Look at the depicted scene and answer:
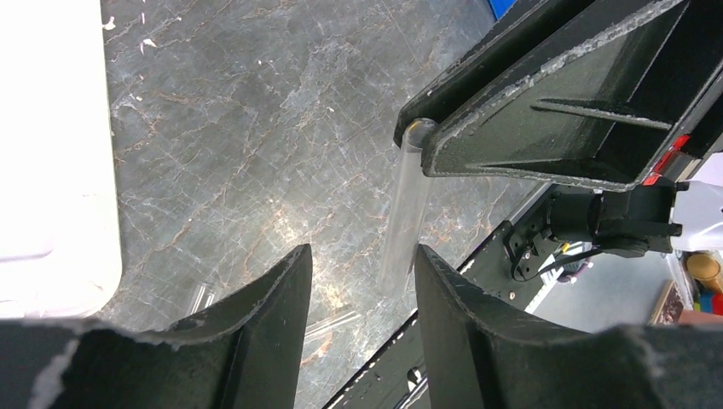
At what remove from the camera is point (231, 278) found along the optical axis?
11.68 inches

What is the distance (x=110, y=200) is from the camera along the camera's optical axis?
248mm

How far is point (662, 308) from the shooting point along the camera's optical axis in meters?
0.67

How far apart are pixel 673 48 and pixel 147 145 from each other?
298mm

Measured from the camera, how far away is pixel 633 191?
39.3cm

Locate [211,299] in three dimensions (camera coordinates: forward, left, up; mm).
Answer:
(289, 123, -74)

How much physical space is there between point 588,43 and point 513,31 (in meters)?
0.02

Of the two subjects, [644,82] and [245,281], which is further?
[245,281]

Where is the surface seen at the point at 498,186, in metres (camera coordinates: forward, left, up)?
(0.457, -0.163, 0.024)

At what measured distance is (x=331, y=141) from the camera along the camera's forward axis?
34.1cm

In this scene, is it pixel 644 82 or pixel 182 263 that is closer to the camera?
pixel 644 82

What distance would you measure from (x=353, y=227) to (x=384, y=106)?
126 mm

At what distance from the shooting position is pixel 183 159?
279 mm

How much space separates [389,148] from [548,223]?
10.11 inches

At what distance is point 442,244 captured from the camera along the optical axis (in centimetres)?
41.1

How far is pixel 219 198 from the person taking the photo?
0.29 m

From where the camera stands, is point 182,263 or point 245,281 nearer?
point 182,263
